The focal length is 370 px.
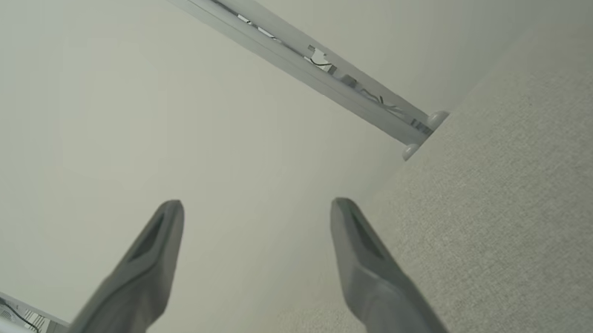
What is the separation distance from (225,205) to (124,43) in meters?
0.384

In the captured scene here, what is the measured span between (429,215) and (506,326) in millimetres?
128

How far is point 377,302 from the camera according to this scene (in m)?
0.079

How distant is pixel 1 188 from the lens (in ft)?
2.627

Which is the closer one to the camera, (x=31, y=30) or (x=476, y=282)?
(x=476, y=282)

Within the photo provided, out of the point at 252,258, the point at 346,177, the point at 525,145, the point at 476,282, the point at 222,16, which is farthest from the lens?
the point at 252,258

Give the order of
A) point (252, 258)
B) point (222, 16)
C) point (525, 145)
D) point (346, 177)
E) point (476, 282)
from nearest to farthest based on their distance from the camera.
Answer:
point (476, 282) < point (525, 145) < point (222, 16) < point (346, 177) < point (252, 258)

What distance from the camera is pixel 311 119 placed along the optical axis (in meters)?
0.702

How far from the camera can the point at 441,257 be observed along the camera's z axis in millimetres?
284

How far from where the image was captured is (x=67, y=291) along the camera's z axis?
943mm

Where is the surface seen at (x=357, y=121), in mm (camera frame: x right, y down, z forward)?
(111, -84, 701)

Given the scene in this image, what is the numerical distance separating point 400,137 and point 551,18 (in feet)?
1.251

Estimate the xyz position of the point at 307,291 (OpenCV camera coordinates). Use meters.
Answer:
(0.013, 0.159, 0.463)

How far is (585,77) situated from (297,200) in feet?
1.863

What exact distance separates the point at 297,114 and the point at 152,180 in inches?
13.90

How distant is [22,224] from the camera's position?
2.774 feet

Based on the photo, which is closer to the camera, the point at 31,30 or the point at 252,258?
the point at 31,30

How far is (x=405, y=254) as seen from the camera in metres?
0.323

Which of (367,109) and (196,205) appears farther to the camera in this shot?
(196,205)

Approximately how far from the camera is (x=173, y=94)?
0.688m

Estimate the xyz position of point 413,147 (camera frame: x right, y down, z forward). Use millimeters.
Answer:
(216, -36, 717)

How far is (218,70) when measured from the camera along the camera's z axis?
665 millimetres

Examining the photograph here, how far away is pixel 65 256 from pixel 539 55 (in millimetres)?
1038
